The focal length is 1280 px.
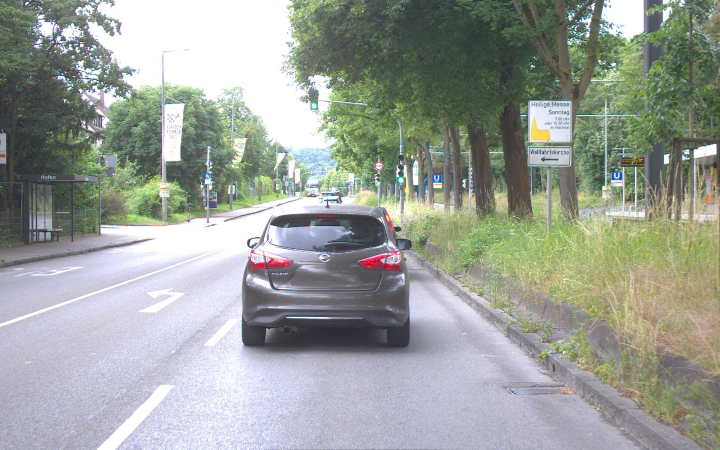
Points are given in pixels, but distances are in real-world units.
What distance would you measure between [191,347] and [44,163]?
3692 cm

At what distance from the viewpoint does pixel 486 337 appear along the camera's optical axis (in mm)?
14834

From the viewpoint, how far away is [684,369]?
9.05m

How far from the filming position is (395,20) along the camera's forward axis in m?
31.1

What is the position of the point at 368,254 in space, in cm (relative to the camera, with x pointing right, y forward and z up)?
(11, 1280, -33)

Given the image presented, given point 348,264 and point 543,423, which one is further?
point 348,264

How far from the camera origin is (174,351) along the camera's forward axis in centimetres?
1308

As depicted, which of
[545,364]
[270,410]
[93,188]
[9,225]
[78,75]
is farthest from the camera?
[93,188]

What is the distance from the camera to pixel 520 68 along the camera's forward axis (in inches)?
1183

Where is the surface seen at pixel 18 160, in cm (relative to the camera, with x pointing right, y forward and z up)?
(-1017, 3860, 178)

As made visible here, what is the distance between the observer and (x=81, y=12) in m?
41.8

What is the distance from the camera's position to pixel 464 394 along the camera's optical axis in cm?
1028

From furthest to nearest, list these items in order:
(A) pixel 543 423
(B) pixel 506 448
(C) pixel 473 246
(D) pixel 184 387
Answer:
1. (C) pixel 473 246
2. (D) pixel 184 387
3. (A) pixel 543 423
4. (B) pixel 506 448

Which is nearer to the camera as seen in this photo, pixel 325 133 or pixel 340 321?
pixel 340 321

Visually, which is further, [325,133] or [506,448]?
[325,133]

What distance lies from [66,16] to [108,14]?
6.47ft

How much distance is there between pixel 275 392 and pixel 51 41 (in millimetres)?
33782

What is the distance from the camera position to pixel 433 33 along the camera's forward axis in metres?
34.8

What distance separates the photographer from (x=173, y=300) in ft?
64.0

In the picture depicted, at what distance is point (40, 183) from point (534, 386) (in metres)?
36.0

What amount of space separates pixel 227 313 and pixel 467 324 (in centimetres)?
344

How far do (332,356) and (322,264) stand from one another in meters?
0.94

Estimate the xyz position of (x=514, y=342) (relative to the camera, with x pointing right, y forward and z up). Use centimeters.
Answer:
(175, 1430, -135)
